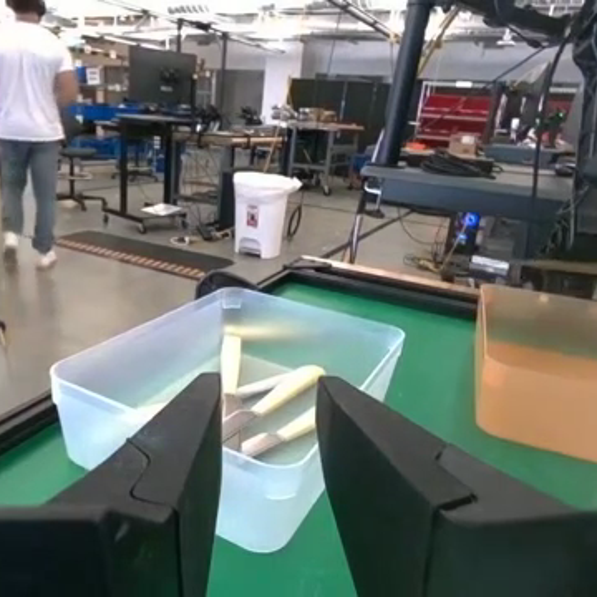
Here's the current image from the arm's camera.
### Please report the distance between the lens and the pale handle near (304,375). Tell me briefly.
Relative to the camera, the pale handle near (304,375) sits at a depth of 500 millimeters.

### Tell me whether the pale handle near (304,375) is left or right of the end effector. Tell me briefly.
To line up with the pale handle near (304,375), the gripper must shift right.

